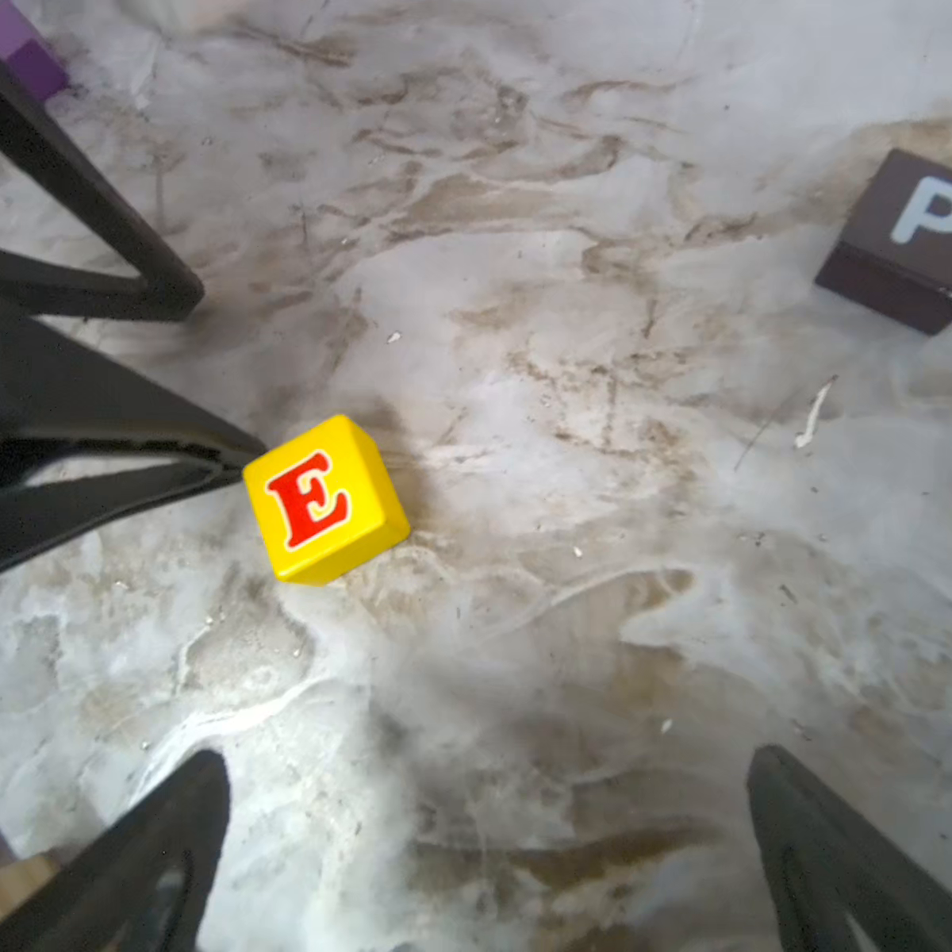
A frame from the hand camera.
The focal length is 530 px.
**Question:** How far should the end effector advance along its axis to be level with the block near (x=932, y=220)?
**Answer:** 69 mm.

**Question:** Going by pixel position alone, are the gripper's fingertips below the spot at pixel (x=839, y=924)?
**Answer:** No.

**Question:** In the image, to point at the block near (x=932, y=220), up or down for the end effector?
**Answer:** Up.

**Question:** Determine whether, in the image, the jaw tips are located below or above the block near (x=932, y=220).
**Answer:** Below.

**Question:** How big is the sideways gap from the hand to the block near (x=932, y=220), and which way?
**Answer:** Right by 98 mm.

